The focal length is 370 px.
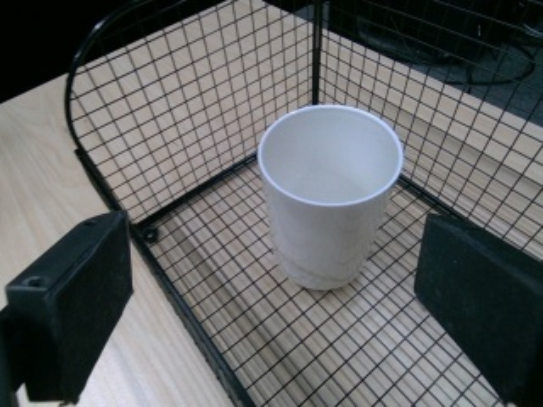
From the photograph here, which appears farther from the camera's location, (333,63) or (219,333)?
(333,63)

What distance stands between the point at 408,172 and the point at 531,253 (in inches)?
4.03

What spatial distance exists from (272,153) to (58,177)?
25.0 centimetres

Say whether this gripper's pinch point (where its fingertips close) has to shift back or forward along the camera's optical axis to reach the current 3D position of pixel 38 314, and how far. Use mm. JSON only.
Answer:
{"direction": "back", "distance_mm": 56}

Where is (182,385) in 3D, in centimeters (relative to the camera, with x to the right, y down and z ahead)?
(-5.6, 11.5, 22.6)

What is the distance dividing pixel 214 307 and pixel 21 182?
24.5cm

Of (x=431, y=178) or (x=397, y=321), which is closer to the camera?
(x=397, y=321)

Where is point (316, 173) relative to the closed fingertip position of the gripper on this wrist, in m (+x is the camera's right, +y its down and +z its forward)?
(0.032, -0.029, 0.141)

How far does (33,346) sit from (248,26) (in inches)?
20.14

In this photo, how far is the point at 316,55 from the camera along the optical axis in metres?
0.306

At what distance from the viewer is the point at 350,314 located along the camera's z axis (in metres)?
0.249

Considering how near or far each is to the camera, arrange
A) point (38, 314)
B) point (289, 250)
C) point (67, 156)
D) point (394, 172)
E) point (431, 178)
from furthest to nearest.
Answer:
point (67, 156) > point (431, 178) > point (289, 250) > point (394, 172) > point (38, 314)

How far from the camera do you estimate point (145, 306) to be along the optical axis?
10.21 inches

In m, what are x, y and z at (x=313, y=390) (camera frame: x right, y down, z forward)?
(0.024, 0.112, 0.222)

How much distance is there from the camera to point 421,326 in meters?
0.243

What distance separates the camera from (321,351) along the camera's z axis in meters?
0.234

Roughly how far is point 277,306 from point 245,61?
1.012 ft

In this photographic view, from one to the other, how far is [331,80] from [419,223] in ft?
0.636

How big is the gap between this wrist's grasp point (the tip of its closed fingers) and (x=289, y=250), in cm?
10.8

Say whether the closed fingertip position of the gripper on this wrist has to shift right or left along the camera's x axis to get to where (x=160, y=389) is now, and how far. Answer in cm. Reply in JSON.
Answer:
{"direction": "left", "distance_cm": 6.8}

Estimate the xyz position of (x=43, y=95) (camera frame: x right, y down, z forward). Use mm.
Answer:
(-285, -135, 433)

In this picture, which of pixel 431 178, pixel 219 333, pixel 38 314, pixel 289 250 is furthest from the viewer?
pixel 431 178

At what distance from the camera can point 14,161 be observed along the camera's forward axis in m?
0.362

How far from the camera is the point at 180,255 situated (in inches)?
11.11

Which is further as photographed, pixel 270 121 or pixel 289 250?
pixel 270 121

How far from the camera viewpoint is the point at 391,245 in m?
0.280

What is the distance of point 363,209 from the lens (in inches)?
6.90
